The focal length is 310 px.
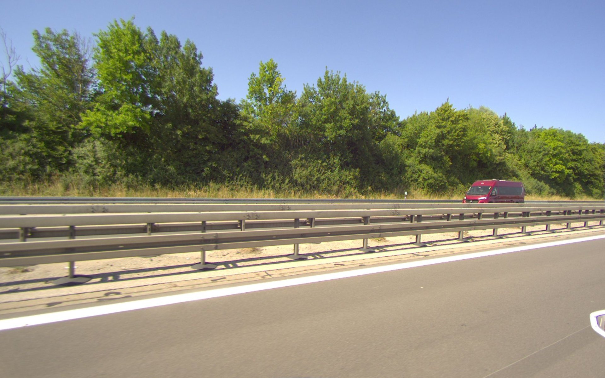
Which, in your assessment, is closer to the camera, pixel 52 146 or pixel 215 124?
pixel 52 146

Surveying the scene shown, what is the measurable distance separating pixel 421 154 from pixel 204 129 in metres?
25.1

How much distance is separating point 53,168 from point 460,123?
38.8 meters

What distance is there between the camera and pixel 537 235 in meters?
11.1

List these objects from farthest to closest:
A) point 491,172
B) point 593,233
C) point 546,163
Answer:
point 546,163
point 491,172
point 593,233

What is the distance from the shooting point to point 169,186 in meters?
21.8

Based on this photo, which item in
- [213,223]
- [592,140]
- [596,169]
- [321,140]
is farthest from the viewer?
[592,140]

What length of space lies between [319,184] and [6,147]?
21.4 metres

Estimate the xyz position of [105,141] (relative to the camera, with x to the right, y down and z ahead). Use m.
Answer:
(-13.58, -3.25, 21.17)

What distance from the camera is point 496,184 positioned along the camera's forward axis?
27.9m

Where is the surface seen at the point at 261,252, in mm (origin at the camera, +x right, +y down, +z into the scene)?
(-970, 1302, 6916)

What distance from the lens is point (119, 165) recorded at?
20740 millimetres

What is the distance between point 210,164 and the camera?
24.0m

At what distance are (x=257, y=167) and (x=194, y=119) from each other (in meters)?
6.07

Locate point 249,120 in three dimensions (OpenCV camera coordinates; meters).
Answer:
(-4.41, -5.43, 24.78)

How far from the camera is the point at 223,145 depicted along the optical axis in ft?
87.6

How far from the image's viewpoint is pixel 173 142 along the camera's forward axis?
73.5 ft

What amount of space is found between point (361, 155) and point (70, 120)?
2482 centimetres

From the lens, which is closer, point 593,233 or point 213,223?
point 213,223

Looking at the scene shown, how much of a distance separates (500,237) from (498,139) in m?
53.4

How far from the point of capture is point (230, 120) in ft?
85.8

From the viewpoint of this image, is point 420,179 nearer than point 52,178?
No

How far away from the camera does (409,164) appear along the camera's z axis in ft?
117
